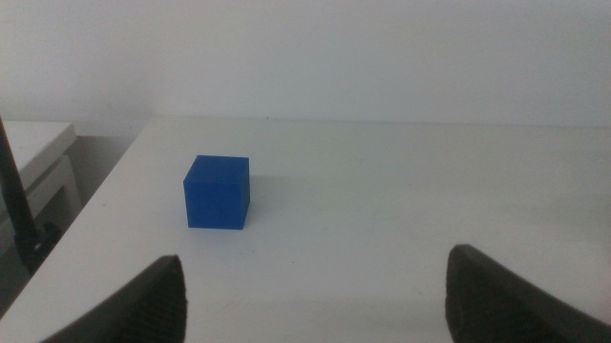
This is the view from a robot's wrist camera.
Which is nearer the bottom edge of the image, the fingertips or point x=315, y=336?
Point x=315, y=336 is nearer the bottom of the image than the fingertips.
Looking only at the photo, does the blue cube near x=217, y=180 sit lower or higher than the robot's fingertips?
In the photo, the blue cube near x=217, y=180 appears higher than the robot's fingertips.
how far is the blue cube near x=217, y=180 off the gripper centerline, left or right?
Roughly 8.2 cm to the left.
